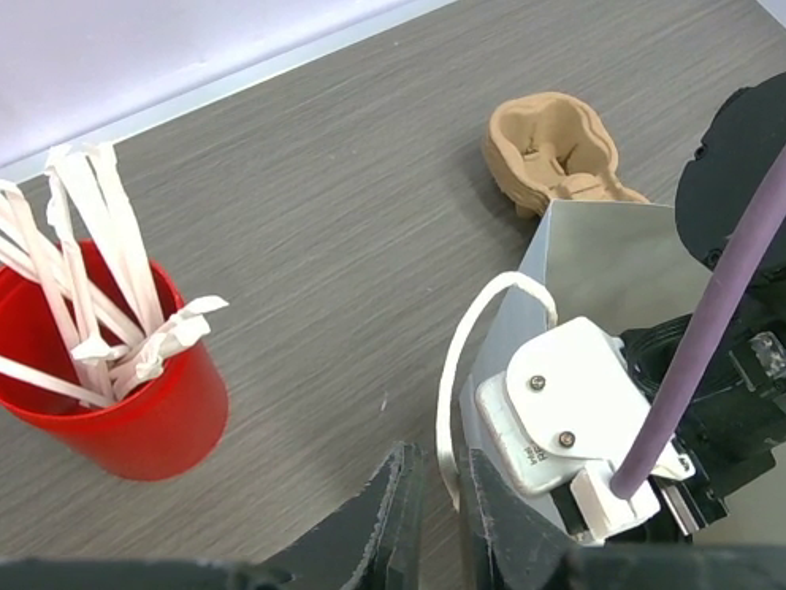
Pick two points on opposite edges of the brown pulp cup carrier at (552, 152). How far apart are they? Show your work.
Physical size ≈ 11.4 cm
Opposite edges: (488, 160), (615, 145)
Size in the image = sqrt((615 - 488)^2 + (160 - 145)^2) = 128 px
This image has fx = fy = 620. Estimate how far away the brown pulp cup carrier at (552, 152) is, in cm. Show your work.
Depth = focal length * physical size / size in the image = 620 * 11.4 / 128 = 55.2 cm
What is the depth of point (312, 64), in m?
0.605
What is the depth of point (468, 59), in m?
0.640
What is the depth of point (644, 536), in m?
0.232
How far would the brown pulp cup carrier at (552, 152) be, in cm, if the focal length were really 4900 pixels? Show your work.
Depth = focal length * physical size / size in the image = 4900 * 11.4 / 128 = 436.4 cm
